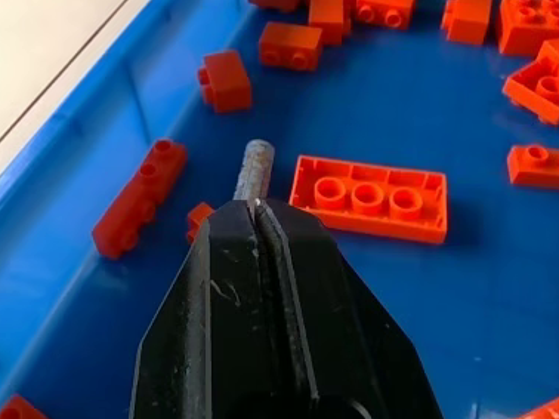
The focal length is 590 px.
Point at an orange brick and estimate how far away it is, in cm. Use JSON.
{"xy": [543, 168], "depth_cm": 23.1}
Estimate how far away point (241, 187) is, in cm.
23.5
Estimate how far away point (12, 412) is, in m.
0.181
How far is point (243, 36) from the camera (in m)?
0.320
